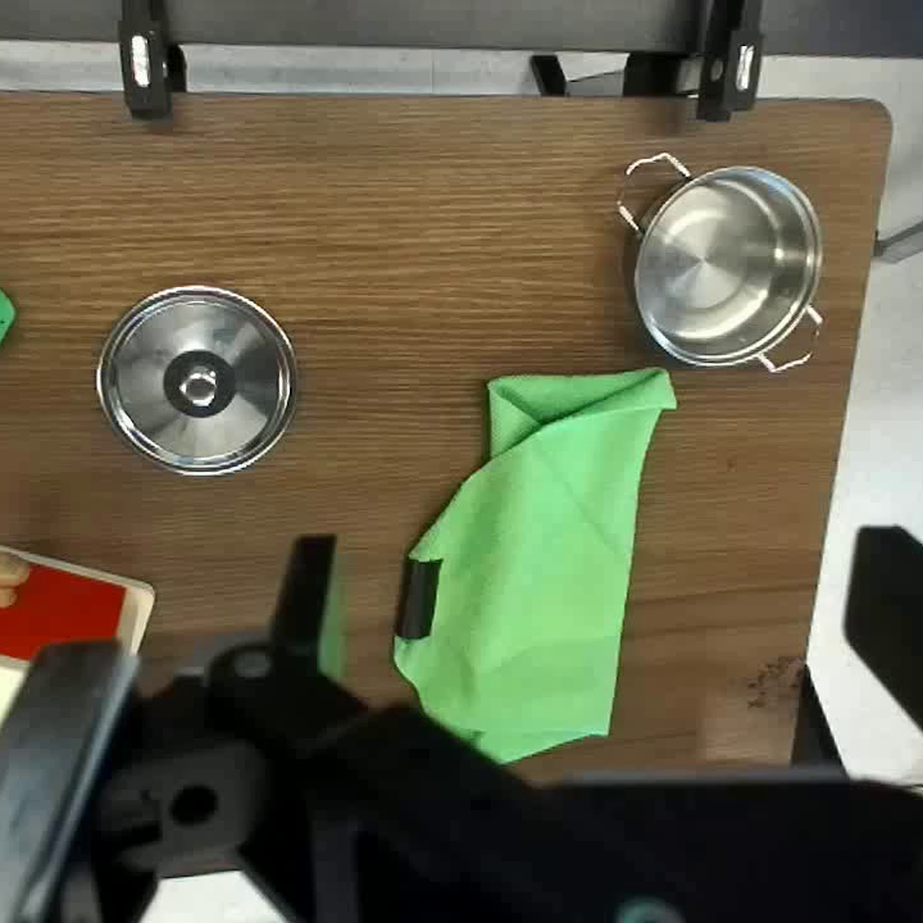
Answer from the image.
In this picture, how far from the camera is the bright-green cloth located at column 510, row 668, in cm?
53.9 centimetres

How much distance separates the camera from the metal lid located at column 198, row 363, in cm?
45.8 centimetres

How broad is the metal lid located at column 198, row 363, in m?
0.093 metres

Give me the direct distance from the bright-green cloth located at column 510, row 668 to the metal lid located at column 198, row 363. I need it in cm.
24.3 centimetres

